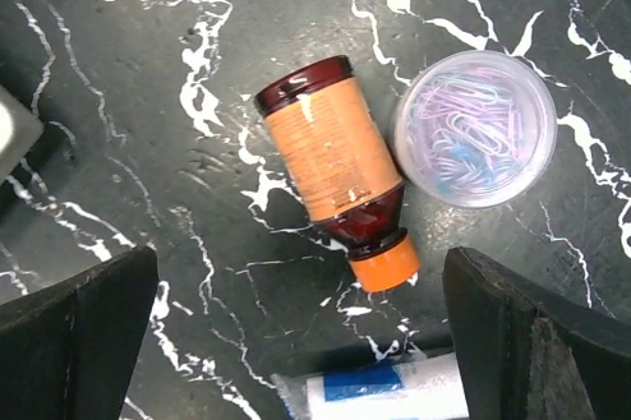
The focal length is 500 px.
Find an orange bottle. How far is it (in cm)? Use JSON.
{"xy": [332, 150], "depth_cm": 20.0}
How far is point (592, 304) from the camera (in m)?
0.249
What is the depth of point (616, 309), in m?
0.248
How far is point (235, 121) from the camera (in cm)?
24.3
